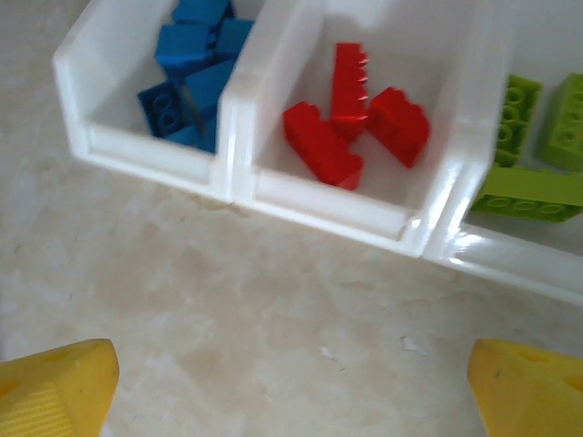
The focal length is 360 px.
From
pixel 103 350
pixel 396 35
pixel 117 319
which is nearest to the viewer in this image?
pixel 103 350

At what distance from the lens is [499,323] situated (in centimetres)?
22.2

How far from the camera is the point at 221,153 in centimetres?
21.1

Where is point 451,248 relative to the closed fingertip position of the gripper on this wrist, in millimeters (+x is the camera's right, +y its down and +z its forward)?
(88, -21, 106)

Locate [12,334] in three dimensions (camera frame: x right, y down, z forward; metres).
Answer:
(-0.188, 0.076, 0.239)

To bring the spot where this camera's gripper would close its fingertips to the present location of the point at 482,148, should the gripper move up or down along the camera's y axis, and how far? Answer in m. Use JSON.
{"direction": "up", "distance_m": 0.071}

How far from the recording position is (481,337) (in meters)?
0.220

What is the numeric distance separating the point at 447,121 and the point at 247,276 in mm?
154

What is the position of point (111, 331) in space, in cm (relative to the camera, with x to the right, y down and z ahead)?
(-11.9, 7.3, 23.6)

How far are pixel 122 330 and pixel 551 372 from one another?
23.6 centimetres

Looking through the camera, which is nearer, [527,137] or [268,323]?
[268,323]

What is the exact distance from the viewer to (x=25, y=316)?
0.795 feet

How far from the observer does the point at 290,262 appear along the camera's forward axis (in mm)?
243

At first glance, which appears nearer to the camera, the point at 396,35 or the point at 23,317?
the point at 23,317

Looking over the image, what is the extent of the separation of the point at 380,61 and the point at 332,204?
0.150 m

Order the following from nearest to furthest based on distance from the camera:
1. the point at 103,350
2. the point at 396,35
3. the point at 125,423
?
the point at 103,350
the point at 125,423
the point at 396,35

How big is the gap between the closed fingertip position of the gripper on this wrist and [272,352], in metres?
0.140

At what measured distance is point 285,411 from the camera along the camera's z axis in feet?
0.701

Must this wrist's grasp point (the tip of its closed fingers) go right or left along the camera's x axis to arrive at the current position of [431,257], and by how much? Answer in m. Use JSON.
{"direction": "right", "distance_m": 0.080}

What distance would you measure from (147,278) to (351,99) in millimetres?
185

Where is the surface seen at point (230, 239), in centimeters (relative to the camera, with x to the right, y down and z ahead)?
(-4.2, 1.2, 25.1)

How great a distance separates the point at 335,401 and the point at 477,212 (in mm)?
154

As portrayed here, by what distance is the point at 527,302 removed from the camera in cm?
22.5

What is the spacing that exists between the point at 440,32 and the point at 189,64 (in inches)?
7.34

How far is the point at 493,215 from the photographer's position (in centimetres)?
24.1

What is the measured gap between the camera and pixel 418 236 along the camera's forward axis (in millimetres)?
202

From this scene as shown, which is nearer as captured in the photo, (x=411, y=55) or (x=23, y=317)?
(x=23, y=317)
